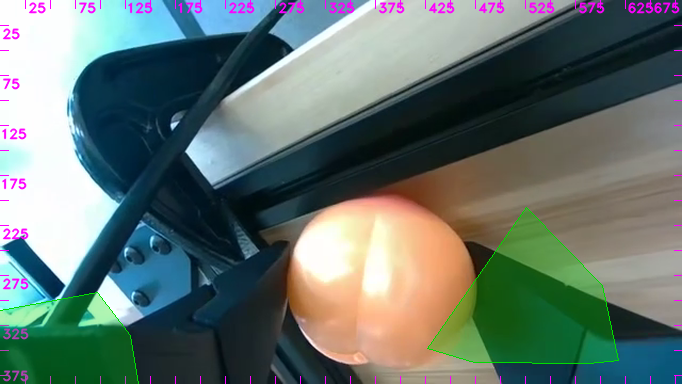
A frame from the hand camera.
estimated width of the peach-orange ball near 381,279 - 5 centimetres
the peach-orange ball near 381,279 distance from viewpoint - 9 centimetres
